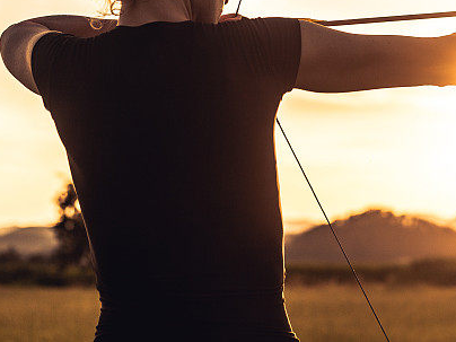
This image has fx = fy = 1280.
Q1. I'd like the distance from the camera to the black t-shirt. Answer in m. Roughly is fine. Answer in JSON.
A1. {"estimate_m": 1.8}

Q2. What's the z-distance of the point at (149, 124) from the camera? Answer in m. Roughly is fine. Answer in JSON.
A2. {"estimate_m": 1.8}

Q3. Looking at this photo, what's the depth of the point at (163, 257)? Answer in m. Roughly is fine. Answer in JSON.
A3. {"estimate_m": 1.8}

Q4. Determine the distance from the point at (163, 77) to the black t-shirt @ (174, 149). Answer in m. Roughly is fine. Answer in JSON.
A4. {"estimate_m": 0.1}

